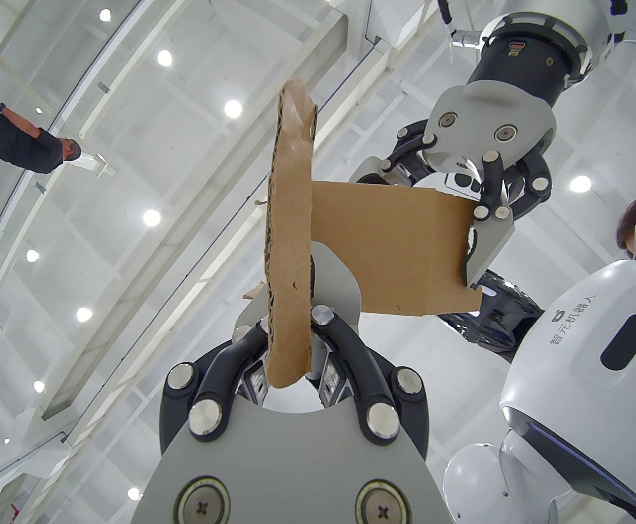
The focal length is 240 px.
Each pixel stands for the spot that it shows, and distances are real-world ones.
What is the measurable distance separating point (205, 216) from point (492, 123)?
414.6 cm

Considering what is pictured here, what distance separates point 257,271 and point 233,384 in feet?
13.752

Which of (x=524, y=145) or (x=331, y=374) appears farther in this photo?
(x=524, y=145)

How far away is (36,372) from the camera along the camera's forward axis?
4.962 metres

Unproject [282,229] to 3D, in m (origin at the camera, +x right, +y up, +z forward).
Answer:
(-0.007, 0.008, 0.079)

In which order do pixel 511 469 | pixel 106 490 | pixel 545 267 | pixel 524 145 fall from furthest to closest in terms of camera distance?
pixel 106 490 → pixel 545 267 → pixel 511 469 → pixel 524 145

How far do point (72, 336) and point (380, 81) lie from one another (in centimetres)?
696.1

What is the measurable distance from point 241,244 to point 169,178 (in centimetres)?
154.3

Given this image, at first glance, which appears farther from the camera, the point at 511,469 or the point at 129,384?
the point at 129,384

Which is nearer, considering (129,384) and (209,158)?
(209,158)

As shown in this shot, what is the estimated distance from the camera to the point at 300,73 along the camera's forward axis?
3.065 meters

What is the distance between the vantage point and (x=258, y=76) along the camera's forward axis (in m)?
3.431

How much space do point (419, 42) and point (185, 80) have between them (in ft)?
11.139

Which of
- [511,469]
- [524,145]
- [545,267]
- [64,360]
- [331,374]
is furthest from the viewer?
[64,360]

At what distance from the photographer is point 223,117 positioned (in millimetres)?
3571

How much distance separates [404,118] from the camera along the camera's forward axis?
10.806 ft

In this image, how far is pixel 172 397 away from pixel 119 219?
197.31 inches

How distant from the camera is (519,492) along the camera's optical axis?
25.2 cm

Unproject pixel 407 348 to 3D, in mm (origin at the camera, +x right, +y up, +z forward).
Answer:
(1711, -1542, 3823)

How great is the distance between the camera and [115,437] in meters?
5.253

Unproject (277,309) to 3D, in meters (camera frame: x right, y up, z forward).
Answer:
(-0.008, -0.018, 0.078)

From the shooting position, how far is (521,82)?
0.125 m

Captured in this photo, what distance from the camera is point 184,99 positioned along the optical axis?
142.22 inches
